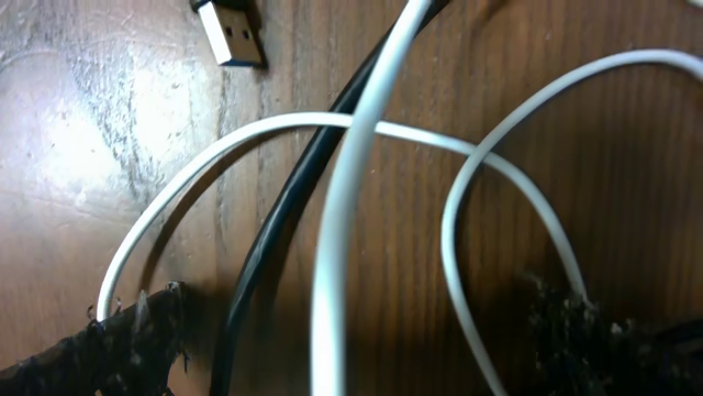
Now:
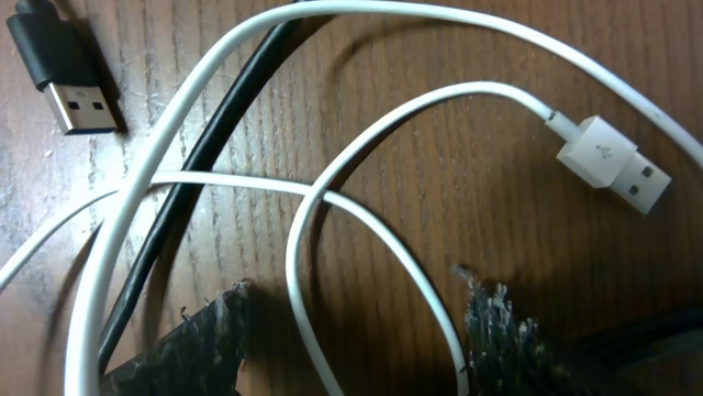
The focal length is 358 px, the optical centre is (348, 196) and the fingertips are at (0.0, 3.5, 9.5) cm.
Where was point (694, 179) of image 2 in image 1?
out of view
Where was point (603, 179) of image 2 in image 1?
out of view
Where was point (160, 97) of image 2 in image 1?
[308, 32]
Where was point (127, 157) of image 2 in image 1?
[265, 97]
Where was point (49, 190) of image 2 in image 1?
[174, 126]
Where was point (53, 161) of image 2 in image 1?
[180, 93]
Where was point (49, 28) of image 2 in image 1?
out of view
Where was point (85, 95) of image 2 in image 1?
[235, 20]
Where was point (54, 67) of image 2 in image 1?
out of view
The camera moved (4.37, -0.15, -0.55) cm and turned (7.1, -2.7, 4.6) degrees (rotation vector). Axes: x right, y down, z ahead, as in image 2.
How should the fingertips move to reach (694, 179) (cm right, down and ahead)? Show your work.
In image 1: out of view, so can't triangulate
Depth by eye ≈ 9.3 cm
Right of the camera = (x − centre x) × depth ÷ focal length = (694 − 348) × 9.3 ÷ 358 = 9.0 cm
Down from the camera = (y − centre y) × depth ÷ focal length = (179 − 196) × 9.3 ÷ 358 = -0.4 cm
Offset = (right, down, depth) − fingertips = (9.0, -0.4, 9.3) − (0.0, 3.5, 9.5) = (9.0, -3.9, -0.2) cm
Between the fingers? no
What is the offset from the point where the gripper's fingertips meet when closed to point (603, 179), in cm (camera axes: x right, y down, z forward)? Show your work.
In image 1: out of view, so can't triangulate
Depth by eye ≈ 9.1 cm
Right of the camera ≈ 6.6 cm
Down from the camera ≈ -0.4 cm
Offset = (right, down, depth) − fingertips = (6.6, -0.4, 9.1) − (0.0, 3.5, 9.5) = (6.6, -3.9, -0.4) cm
Between the fingers? no
